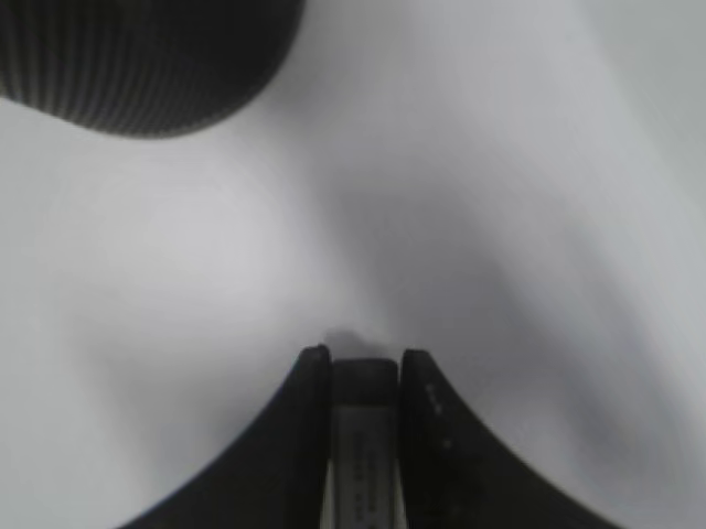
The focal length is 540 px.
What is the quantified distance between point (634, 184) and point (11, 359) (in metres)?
0.166

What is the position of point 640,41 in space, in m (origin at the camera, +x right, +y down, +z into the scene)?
(0.074, -0.053, 0.142)

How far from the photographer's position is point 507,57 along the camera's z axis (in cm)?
14.1

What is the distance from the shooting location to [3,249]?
0.138 metres

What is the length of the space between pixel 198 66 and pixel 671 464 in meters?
0.153

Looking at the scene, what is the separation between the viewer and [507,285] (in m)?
0.143

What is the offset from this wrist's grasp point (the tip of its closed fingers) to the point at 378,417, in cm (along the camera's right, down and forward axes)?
(0.3, 0.2, -0.4)

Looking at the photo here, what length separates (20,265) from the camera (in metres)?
0.138

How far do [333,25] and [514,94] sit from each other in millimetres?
50

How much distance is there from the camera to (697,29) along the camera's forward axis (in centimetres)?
14.2

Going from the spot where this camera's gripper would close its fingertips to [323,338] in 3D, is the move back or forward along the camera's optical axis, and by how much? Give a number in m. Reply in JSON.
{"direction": "forward", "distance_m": 0.021}

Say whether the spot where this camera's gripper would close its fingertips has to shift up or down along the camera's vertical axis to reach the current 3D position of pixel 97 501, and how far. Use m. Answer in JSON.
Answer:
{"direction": "down", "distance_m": 0.031}

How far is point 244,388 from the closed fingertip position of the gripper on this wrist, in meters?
0.037

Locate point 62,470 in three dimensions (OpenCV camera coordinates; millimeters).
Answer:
(-74, 58, 140)

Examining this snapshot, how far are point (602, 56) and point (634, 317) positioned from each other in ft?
0.225

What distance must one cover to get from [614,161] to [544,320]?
0.045m

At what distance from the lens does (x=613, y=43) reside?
142mm

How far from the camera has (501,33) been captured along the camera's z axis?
14.0cm

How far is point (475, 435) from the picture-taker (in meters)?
0.083

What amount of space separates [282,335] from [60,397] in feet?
0.192

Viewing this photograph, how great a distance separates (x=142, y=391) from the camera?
0.140m

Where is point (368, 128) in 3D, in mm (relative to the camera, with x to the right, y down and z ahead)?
(4, -30, 140)
